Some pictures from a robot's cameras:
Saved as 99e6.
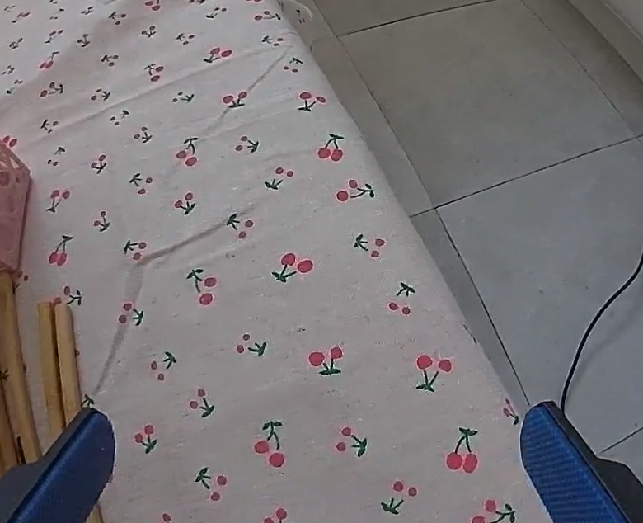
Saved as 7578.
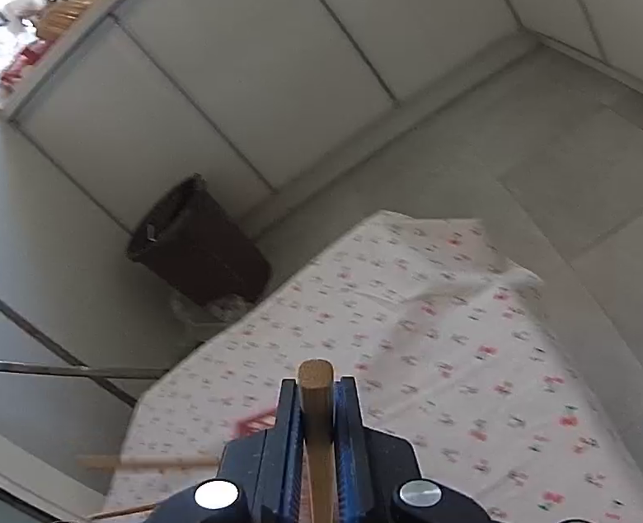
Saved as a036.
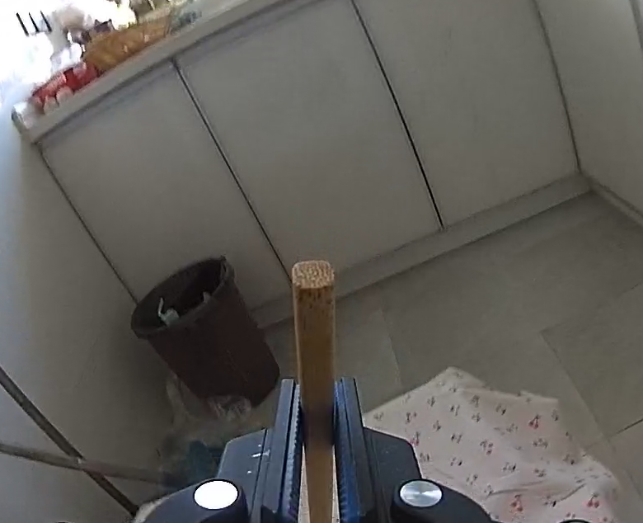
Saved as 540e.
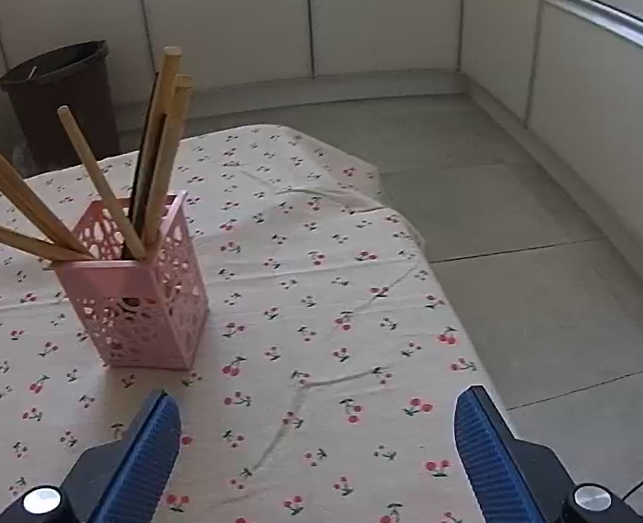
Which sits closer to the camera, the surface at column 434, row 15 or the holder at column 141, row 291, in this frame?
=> the holder at column 141, row 291
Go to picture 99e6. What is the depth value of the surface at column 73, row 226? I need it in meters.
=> 0.250 m
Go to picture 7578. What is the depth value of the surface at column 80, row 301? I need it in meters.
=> 1.060 m
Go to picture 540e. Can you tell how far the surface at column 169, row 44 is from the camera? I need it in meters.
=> 1.146 m
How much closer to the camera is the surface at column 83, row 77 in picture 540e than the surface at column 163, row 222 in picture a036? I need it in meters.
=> 0.265 m
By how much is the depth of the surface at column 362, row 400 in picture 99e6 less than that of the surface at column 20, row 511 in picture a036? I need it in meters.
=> 0.430 m
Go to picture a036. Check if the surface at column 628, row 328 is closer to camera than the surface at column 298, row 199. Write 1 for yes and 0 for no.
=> 1
